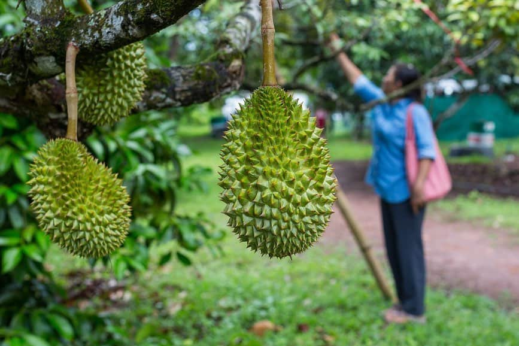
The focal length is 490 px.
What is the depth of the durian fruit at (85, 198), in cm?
113.9
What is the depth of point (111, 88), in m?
1.23
